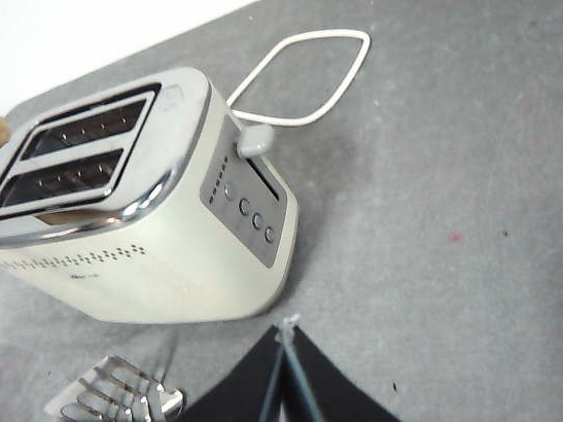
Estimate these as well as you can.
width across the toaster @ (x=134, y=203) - 29cm.
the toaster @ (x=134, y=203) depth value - 29cm.
